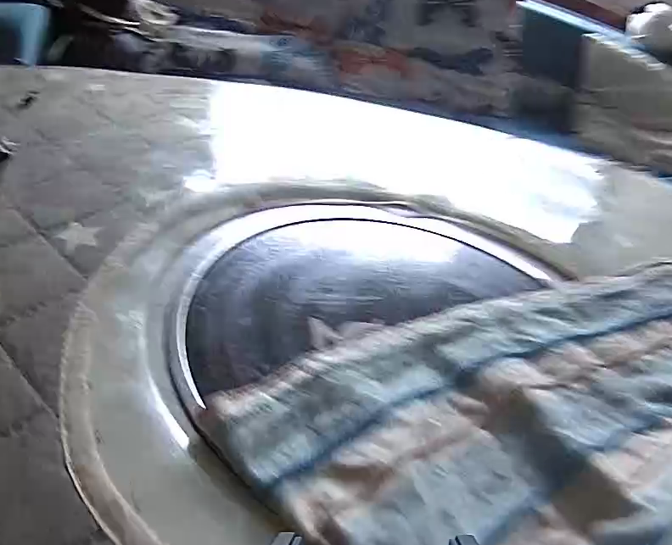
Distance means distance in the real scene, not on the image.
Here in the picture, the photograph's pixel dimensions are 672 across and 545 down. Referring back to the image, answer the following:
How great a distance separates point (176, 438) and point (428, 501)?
0.09 metres

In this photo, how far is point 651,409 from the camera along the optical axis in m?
0.28

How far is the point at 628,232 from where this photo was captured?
1.531 feet

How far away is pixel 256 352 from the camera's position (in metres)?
0.25

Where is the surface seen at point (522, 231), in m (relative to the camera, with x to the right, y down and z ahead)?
(0.121, -0.029, 0.404)

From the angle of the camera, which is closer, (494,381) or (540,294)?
(494,381)

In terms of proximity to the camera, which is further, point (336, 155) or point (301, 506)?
point (336, 155)

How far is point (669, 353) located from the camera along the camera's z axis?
32.1cm

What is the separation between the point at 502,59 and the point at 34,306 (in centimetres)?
184.0

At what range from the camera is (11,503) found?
172mm

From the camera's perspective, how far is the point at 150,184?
35.8 centimetres

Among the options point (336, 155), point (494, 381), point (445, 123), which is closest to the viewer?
point (494, 381)

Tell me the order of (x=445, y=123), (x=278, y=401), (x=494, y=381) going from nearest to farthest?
(x=278, y=401)
(x=494, y=381)
(x=445, y=123)

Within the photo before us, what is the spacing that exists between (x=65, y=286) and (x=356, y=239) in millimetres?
158

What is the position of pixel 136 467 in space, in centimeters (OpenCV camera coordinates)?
(-6.7, 6.2, 19.4)

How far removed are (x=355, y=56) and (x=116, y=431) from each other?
1.69m

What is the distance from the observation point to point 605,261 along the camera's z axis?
402 mm

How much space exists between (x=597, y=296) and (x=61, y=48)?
54.24 inches

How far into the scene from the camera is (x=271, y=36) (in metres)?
1.67

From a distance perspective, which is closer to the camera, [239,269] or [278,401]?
[278,401]

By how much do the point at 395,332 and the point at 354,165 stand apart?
0.606 feet

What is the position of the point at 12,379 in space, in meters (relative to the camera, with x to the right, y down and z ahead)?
(-0.123, 0.035, 0.215)

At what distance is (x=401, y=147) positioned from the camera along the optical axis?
48.6 centimetres
